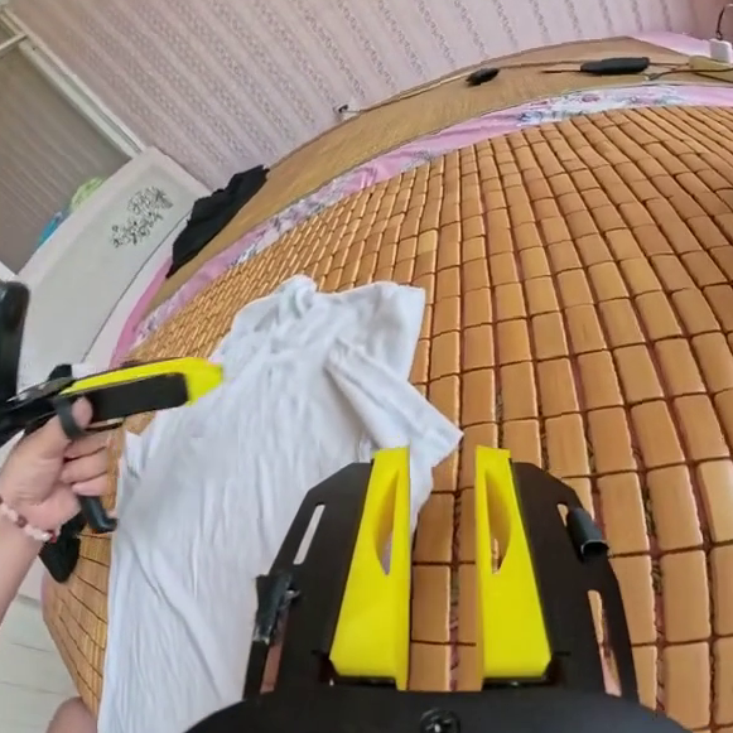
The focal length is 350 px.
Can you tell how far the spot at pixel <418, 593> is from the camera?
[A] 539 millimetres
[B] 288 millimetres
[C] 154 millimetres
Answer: C
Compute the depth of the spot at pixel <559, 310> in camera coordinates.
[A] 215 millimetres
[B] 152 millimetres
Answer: A
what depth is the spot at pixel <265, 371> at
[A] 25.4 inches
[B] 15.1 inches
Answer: B
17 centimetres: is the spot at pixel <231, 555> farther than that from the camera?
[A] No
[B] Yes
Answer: B
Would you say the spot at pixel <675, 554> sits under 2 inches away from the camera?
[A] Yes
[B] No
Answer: B
